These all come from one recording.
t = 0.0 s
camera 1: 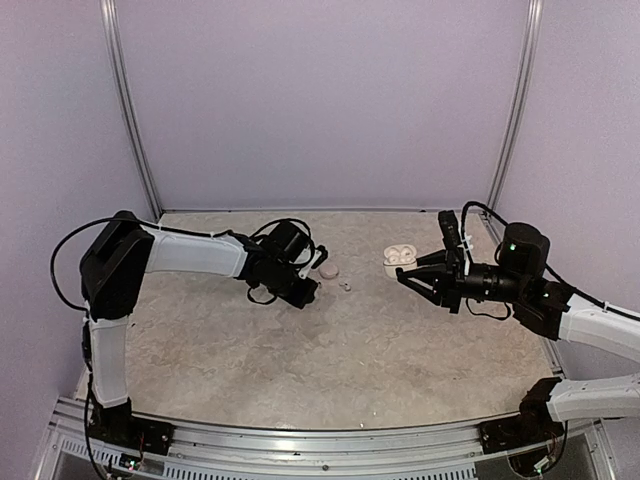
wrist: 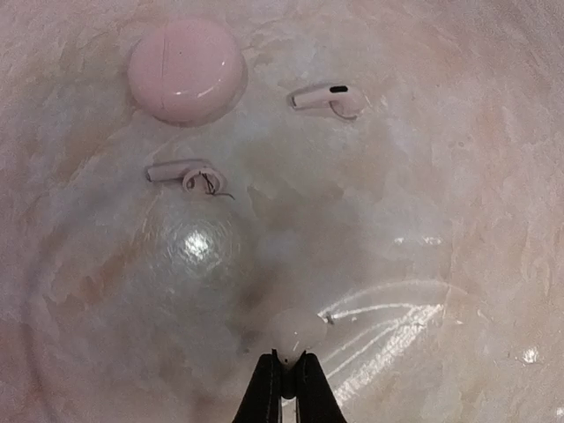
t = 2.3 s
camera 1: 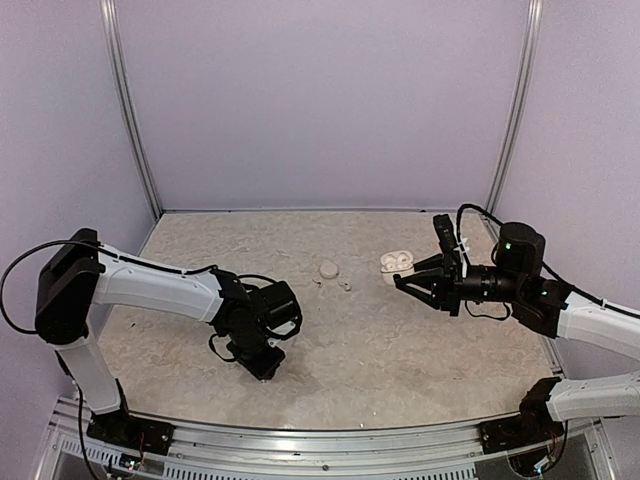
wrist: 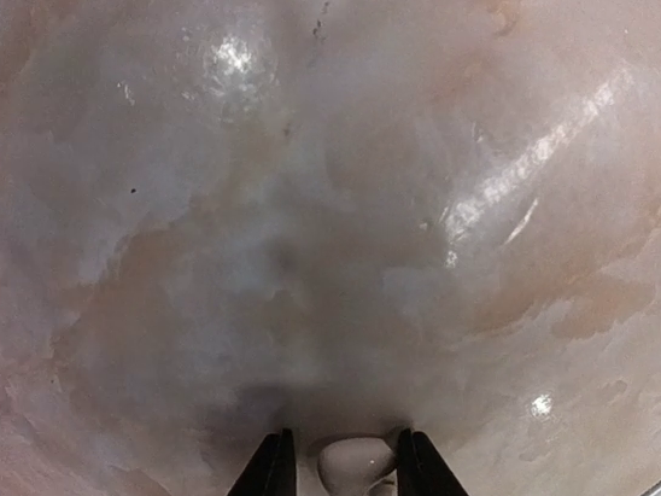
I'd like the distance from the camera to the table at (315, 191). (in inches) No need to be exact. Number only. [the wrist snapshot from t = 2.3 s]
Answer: 3
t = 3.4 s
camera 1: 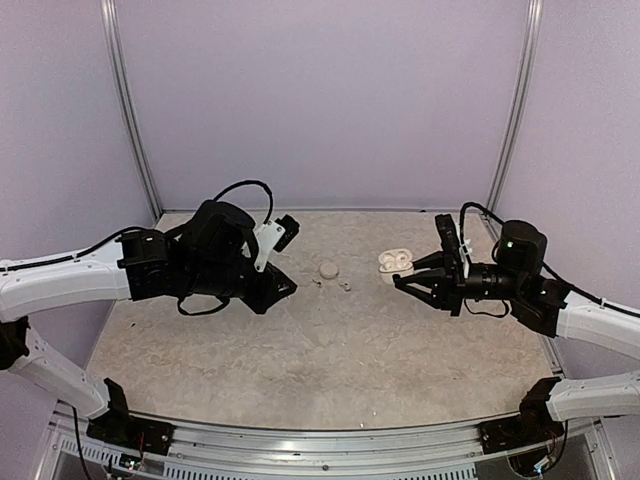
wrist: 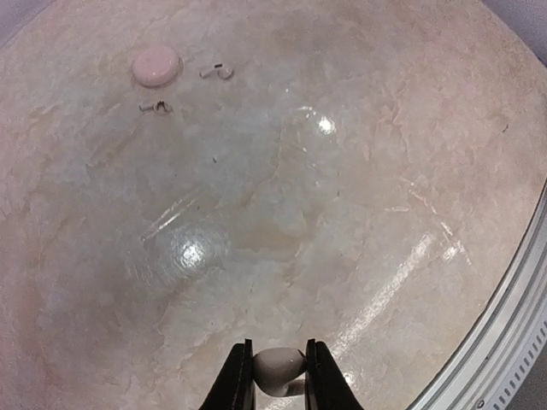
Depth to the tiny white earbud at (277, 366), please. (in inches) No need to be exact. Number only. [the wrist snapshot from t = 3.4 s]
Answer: 3
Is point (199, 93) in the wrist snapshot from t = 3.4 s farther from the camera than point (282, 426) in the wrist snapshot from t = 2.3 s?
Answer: yes
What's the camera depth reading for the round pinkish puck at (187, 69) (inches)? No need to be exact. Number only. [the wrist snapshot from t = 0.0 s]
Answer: 4
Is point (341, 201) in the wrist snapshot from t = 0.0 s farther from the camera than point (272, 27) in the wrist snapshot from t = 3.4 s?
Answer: no
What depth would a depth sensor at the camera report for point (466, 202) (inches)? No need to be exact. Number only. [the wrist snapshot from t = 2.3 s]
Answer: 3
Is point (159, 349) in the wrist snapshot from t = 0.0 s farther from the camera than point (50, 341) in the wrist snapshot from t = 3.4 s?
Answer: no
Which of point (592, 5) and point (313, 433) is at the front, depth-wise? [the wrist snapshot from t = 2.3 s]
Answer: point (592, 5)
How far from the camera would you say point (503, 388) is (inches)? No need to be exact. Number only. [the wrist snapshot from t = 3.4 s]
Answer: 9
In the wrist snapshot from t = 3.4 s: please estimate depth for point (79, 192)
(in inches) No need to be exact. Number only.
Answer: 10
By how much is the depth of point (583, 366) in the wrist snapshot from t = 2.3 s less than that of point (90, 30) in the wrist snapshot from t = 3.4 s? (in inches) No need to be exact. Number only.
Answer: 8
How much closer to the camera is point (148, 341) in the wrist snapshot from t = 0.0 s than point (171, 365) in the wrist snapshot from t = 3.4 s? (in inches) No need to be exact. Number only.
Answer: 4
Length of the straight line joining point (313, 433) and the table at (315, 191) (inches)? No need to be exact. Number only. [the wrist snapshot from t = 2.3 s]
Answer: 2
